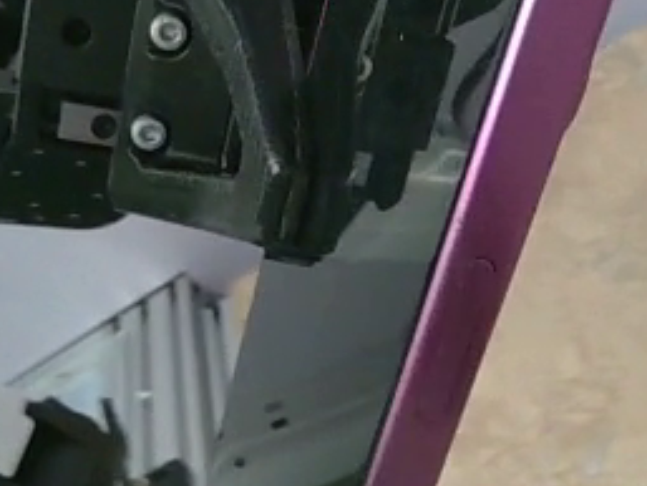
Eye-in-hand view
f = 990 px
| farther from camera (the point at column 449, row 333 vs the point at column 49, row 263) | the point at column 49, row 263 |
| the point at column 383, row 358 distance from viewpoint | 10.1 cm |
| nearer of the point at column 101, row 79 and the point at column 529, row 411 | the point at column 101, row 79 |
